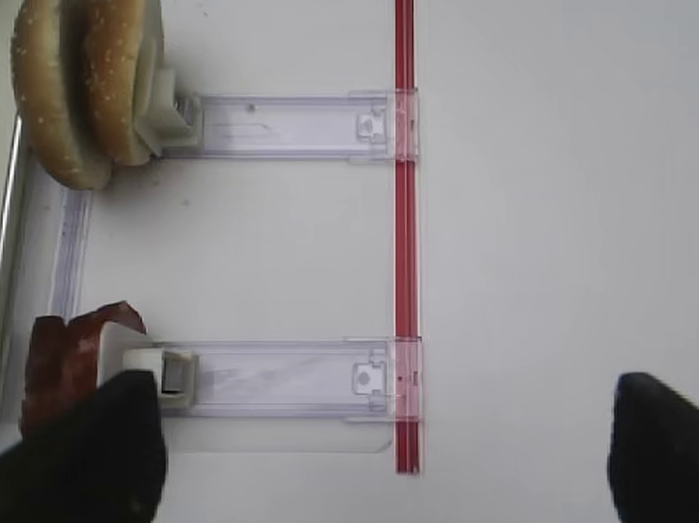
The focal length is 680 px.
What depth would a depth sensor at the camera report for pixel (4, 177)?
Options: 0.186 meters | 0.351 meters | 0.660 meters | 0.099 meters
0.351 meters
Give the range difference of pixel (493, 86) relative to pixel (144, 459).
Options: 0.111 meters | 0.497 meters | 0.235 meters | 1.048 meters
0.235 meters
Give me the range from the camera to pixel (510, 387).
Options: 0.212 meters | 0.314 meters | 0.143 meters
0.314 meters
How far do you reckon pixel (692, 290) is from pixel (300, 178)?
Options: 0.199 meters | 0.118 meters
0.199 meters
Quick one: depth of pixel (692, 290)?
Options: 0.529 meters | 0.319 meters
0.319 meters
distance from camera to pixel (300, 178)?
Options: 0.211 meters | 0.343 meters | 0.130 meters
0.343 meters
Estimate how far from the lens pixel (652, 117) is.
Options: 0.123 meters | 0.341 meters | 0.568 meters | 0.205 meters
0.341 meters
